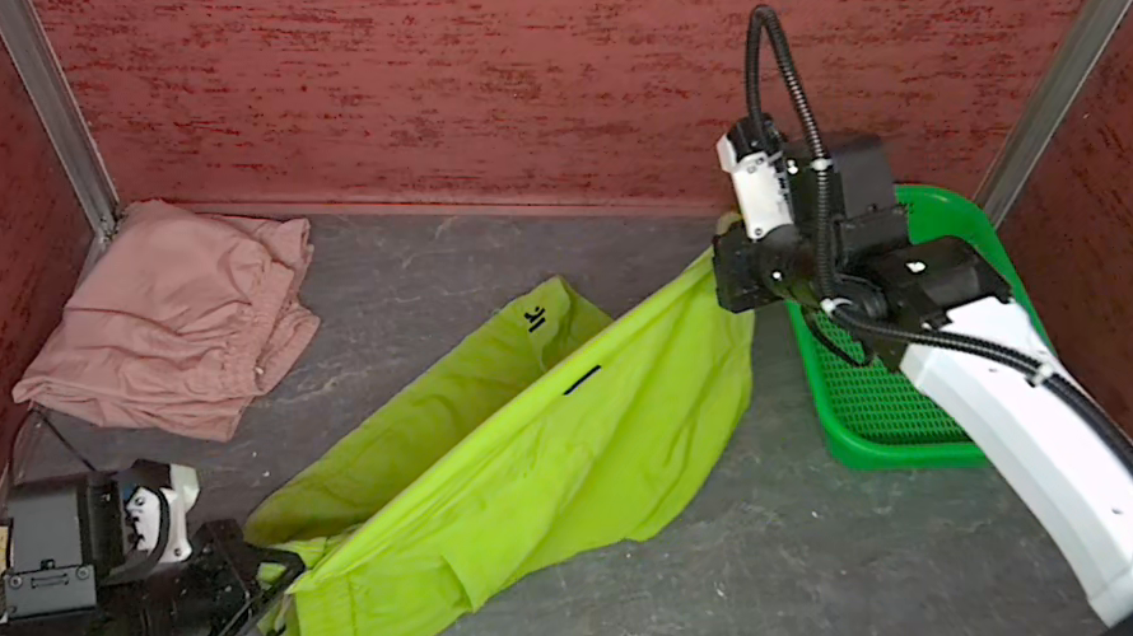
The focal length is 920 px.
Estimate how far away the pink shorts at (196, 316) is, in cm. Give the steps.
Endpoints: (75, 294), (316, 338)
Real size ≈ 30.0 cm
Size in pixels = √((316 - 75)² + (338 - 294)²) = 245 px
Depth = focal length · real size / size in pixels = 920 · 30.0 / 245 = 112.7 cm
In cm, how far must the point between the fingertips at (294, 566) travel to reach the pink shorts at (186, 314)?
46.2
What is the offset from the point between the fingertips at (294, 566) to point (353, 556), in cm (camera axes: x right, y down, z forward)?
4.9, -1.2, -1.6
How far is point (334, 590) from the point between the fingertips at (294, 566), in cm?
8.0
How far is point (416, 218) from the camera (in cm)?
122.5
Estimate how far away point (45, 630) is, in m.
0.484
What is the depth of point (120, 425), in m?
1.016
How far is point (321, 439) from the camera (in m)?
1.024
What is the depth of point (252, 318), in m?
1.075
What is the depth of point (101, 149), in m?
1.194
